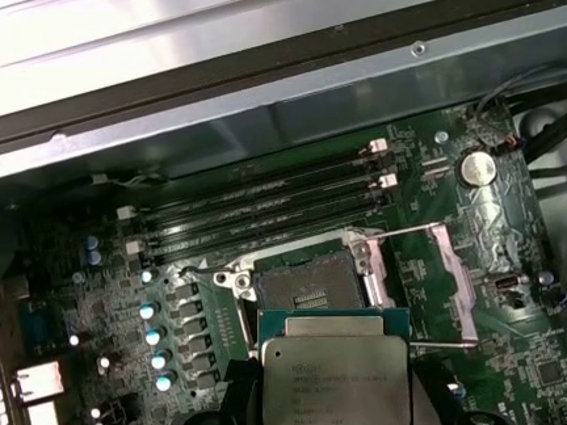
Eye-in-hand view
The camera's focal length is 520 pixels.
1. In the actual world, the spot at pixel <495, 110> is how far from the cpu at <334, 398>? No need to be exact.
Around 22cm
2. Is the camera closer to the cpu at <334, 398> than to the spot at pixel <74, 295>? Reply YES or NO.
YES
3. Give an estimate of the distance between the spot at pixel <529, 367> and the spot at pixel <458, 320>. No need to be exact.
Around 5cm
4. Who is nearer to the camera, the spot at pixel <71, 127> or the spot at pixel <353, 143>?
The spot at pixel <71, 127>
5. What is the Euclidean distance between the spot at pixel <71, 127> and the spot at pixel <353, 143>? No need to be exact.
Around 18cm
